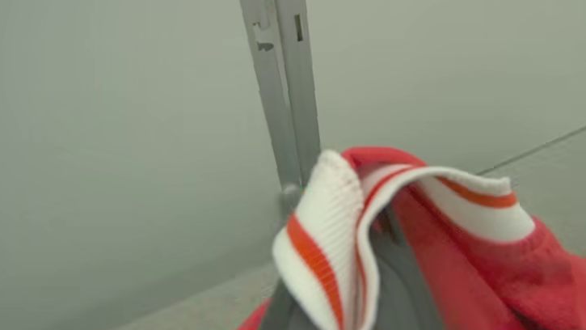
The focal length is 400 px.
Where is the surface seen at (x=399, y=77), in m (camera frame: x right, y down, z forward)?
(0.166, -0.136, 0.592)

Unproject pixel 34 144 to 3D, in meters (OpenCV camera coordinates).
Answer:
(-0.293, -0.024, 0.479)

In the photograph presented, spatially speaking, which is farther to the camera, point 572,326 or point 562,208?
point 562,208

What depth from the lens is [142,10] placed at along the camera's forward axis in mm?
438

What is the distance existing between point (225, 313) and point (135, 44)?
30.9cm

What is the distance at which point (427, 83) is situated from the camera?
2.017 ft

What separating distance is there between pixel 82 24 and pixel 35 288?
381 millimetres

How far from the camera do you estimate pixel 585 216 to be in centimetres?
33.4

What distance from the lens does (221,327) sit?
30.6 centimetres

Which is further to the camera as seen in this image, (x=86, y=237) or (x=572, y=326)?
(x=86, y=237)

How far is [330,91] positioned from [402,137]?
0.171 metres

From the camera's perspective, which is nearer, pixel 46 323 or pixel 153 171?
pixel 153 171

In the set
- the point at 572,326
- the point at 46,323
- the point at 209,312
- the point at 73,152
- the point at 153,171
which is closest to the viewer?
the point at 572,326

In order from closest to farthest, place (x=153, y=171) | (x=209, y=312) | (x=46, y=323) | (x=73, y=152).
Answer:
(x=209, y=312), (x=73, y=152), (x=153, y=171), (x=46, y=323)

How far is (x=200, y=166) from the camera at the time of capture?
22.22 inches

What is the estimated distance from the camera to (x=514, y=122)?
732mm

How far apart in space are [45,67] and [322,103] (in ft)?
1.098

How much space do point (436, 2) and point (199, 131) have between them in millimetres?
376

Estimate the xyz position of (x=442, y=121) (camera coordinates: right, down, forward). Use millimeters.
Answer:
(266, -77, 671)

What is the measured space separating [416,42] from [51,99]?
473 millimetres

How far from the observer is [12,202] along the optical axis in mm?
508

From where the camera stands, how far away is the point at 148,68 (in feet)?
1.549

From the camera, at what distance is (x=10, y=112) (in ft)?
1.489
